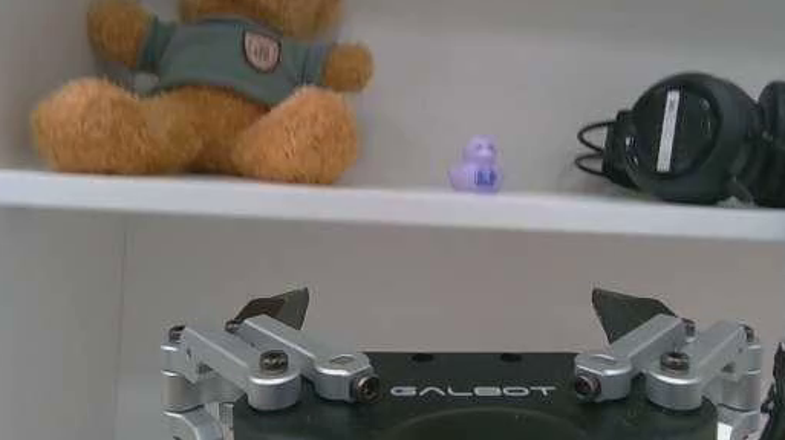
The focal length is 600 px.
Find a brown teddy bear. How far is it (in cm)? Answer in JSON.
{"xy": [244, 101], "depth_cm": 45.8}
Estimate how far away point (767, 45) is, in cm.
64.8
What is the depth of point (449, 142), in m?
0.605
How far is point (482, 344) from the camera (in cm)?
60.9
